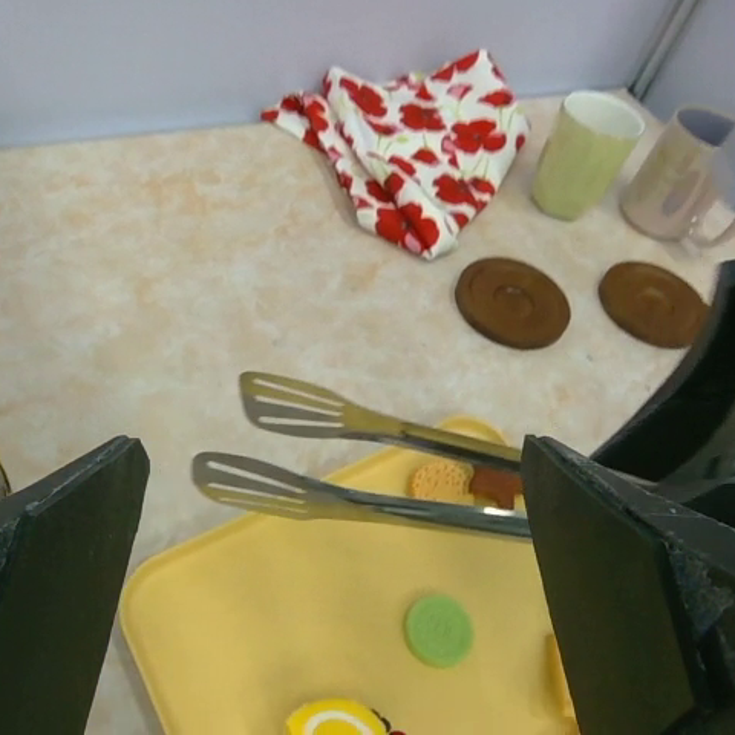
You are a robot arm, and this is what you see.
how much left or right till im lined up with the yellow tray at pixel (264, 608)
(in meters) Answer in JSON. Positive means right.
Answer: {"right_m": -0.042}
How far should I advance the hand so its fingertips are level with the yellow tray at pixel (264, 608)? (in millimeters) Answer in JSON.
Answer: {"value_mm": 72}
